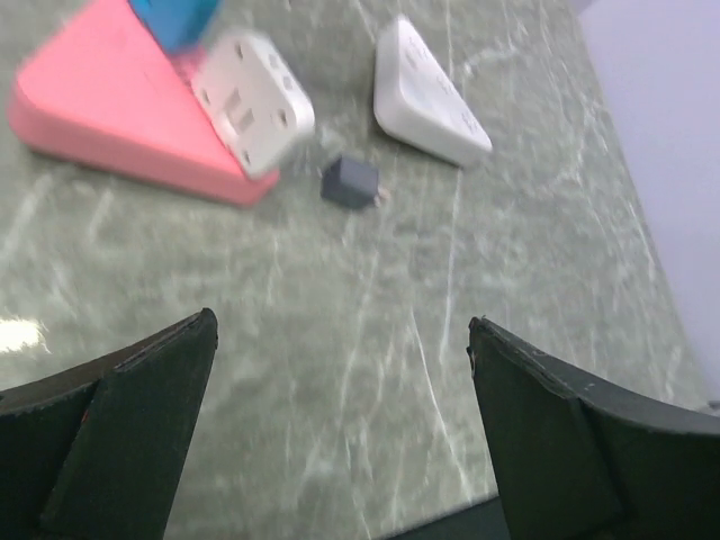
<question>Judging by the camera image, is 'the gripper is not to the left of the white triangular block at (428, 96)' false or true?</question>
<answer>False</answer>
<question>If the lens is focused on the white triangular block at (428, 96), should I tell the photographer to turn the focus farther or nearer to sharpen the white plug?</question>
<answer>Nearer</answer>
<question>If a pointer moved straight across the picture from left to right, would it pass the white triangular block at (428, 96) before the white plug?</question>
<answer>No</answer>
<question>From the wrist camera's view, which side of the white plug faces away from the gripper: right or left?</question>
<answer>Left</answer>
<question>For a time-of-flight sensor at the lens, would the white plug or the white triangular block at (428, 96) return its echo later? Answer the white plug or the white triangular block at (428, 96).</question>
<answer>The white triangular block</answer>
